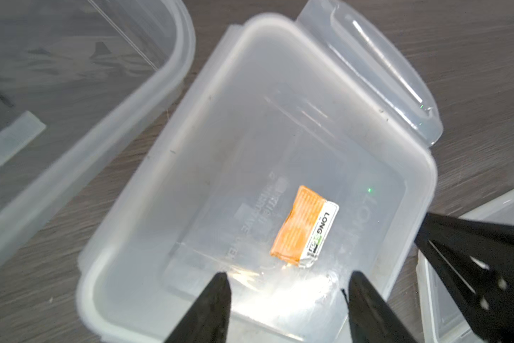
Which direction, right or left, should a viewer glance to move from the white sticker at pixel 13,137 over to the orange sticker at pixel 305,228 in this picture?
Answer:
right
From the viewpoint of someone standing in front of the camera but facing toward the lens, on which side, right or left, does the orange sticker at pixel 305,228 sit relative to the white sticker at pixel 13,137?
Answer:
left
